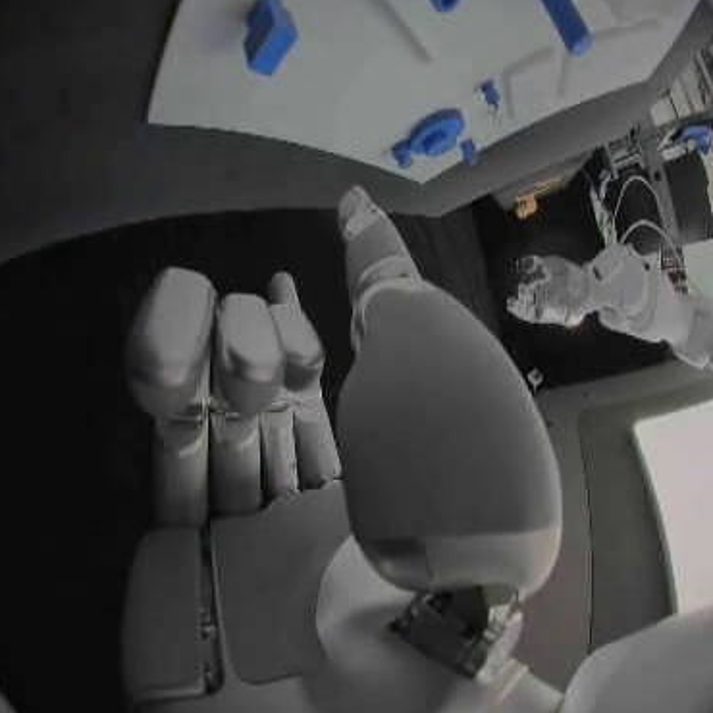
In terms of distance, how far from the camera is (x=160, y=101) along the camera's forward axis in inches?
3.32

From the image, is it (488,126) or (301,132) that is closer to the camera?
(301,132)

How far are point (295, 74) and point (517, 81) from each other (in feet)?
0.636

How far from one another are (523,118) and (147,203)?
417 millimetres

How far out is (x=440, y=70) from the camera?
140 millimetres

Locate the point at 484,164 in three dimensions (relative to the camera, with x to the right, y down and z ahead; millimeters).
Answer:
(244, -281, 399)

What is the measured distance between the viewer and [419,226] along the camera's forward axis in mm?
1430

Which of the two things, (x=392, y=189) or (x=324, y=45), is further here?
(x=392, y=189)

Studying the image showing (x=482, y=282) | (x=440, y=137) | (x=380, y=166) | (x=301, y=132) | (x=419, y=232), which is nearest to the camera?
(x=301, y=132)

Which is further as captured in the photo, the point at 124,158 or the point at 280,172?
the point at 280,172

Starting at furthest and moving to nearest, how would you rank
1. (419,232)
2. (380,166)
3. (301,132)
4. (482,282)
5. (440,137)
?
(482,282) → (419,232) → (380,166) → (440,137) → (301,132)

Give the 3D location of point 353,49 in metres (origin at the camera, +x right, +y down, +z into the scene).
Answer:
(0.001, -0.141, 0.107)

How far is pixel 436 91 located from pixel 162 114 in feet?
0.662

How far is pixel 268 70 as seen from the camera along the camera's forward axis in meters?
0.079

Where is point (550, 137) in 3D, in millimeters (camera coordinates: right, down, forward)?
(356, -305, 326)

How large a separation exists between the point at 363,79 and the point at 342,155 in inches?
3.71

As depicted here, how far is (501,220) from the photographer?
239.3cm

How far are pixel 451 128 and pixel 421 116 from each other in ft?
0.110

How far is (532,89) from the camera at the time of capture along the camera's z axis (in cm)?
16.6

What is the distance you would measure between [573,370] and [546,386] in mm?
350

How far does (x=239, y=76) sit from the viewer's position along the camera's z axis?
0.321 feet

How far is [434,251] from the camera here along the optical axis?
1571 millimetres

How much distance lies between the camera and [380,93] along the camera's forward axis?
0.152 m
